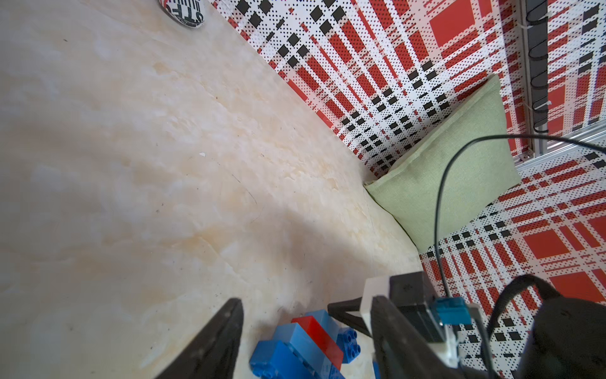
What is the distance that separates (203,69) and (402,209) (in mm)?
591

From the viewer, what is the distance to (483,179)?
0.605 m

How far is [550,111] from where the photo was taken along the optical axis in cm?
59.9

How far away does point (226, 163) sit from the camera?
275mm

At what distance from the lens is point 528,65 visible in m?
0.471

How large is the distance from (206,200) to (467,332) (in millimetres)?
853

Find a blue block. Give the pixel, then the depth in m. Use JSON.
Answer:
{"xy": [308, 344], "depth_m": 0.219}

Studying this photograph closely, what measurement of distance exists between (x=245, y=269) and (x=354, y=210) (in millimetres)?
334

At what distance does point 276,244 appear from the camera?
28.4 centimetres

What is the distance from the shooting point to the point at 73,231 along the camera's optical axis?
0.484ft

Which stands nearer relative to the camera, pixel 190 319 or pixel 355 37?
pixel 190 319

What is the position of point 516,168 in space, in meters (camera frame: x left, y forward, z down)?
(-0.721, 0.728, -0.062)

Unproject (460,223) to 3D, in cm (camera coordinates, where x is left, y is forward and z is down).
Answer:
(-50.7, 69.8, 11.1)

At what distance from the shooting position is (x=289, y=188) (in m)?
0.353

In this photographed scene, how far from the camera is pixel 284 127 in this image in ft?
1.378

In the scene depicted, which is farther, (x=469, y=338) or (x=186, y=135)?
(x=469, y=338)

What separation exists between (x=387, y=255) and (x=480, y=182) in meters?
0.345

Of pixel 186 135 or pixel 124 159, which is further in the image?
pixel 186 135
